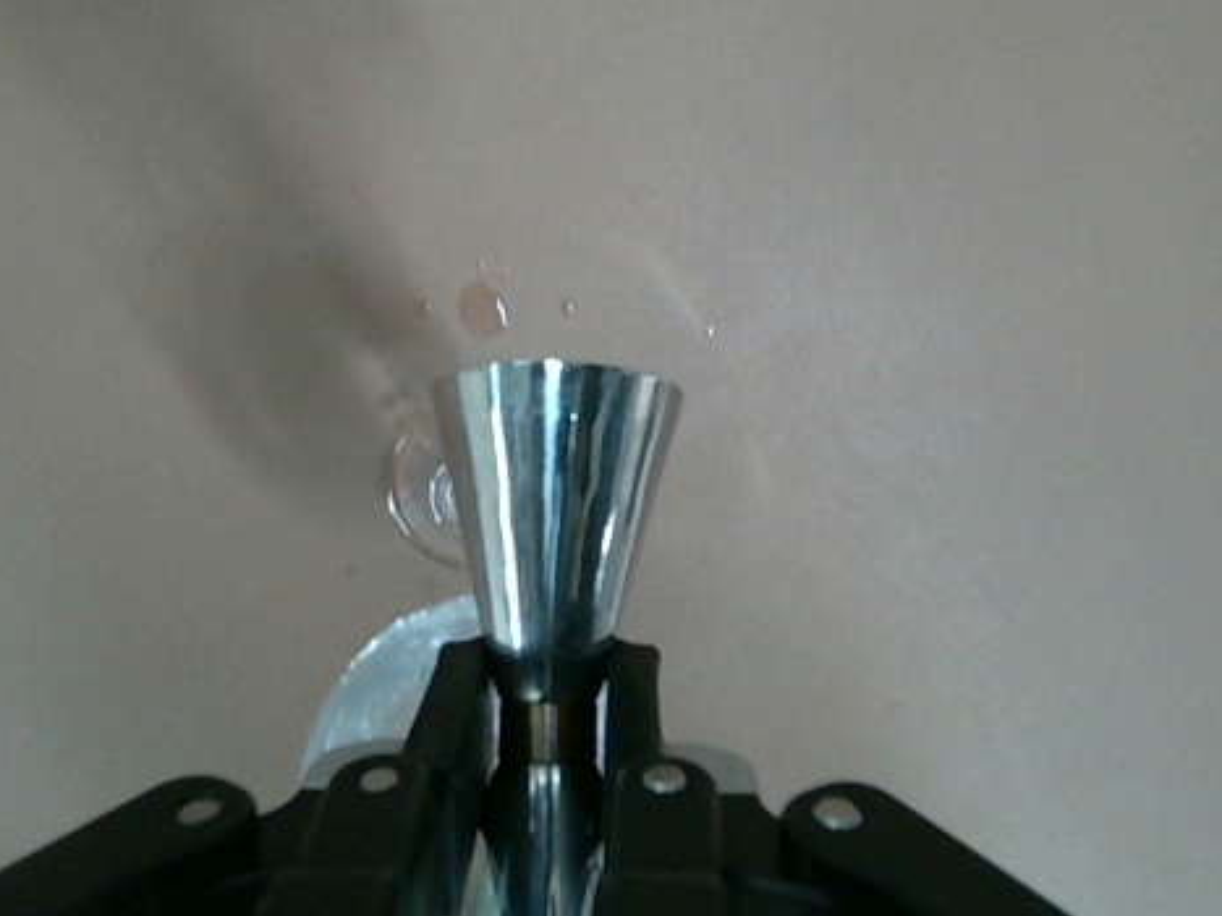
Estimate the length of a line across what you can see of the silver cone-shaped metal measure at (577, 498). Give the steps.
Physical size ≈ 4.2 cm
Opposite edges: (548, 360), (607, 639)
Size in the image = √((607 - 548)² + (639 - 360)²) = 285 px
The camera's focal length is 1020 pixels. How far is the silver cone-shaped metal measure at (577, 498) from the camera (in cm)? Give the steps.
Distance from the camera = focal length · physical size / size in the image = 1020 · 4.2 / 285 = 15.0 cm
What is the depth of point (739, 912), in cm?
10.7
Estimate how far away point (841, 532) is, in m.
0.37
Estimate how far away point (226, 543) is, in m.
0.35
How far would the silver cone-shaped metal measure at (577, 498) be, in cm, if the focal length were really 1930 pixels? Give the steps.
Distance from the camera = focal length · physical size / size in the image = 1930 · 4.2 / 285 = 28.4 cm
